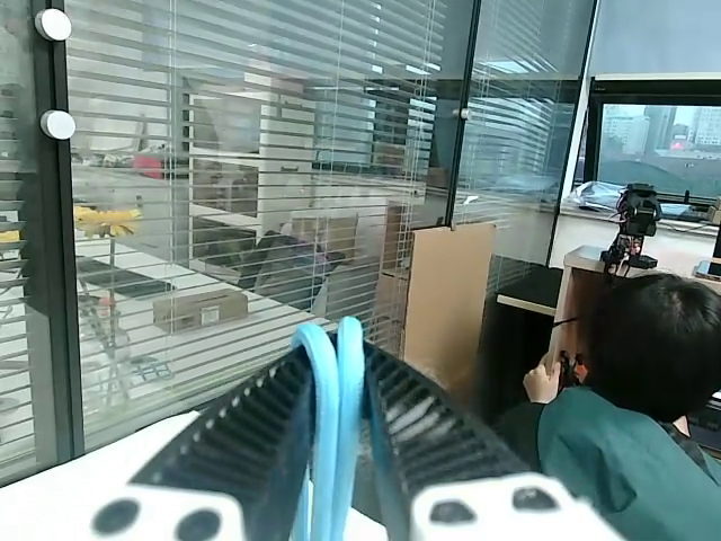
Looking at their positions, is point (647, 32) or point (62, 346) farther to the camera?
point (647, 32)

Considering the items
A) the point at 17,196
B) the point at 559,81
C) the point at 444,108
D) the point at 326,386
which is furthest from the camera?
the point at 559,81

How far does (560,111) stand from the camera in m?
1.906

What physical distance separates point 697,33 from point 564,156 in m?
0.624

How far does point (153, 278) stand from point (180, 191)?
0.452ft

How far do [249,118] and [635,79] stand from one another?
1.838 metres

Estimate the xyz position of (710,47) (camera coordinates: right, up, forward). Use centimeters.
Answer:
(131.4, 79.7, 187.8)

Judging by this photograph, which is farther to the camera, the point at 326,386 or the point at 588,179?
the point at 588,179

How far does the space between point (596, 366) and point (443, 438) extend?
0.892 m

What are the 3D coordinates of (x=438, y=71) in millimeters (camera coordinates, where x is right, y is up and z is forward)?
(200, 457, 1219)

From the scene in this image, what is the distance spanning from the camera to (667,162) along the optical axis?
2135 millimetres

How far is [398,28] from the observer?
1066 mm

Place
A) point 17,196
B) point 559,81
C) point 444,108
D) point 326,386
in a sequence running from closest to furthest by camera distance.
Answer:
point 326,386 < point 17,196 < point 444,108 < point 559,81

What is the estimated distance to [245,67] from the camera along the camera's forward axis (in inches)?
31.70

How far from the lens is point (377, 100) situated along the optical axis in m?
1.074

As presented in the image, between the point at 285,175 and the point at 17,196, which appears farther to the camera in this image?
the point at 285,175

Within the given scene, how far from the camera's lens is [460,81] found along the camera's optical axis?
4.293 feet

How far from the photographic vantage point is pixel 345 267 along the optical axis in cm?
111.8

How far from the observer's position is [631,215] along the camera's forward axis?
111.3 centimetres

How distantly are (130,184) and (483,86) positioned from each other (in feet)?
3.361

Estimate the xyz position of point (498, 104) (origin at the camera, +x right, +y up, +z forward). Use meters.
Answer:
(0.416, 0.461, 1.485)

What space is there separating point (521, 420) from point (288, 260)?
53.1cm

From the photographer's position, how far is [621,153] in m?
2.214
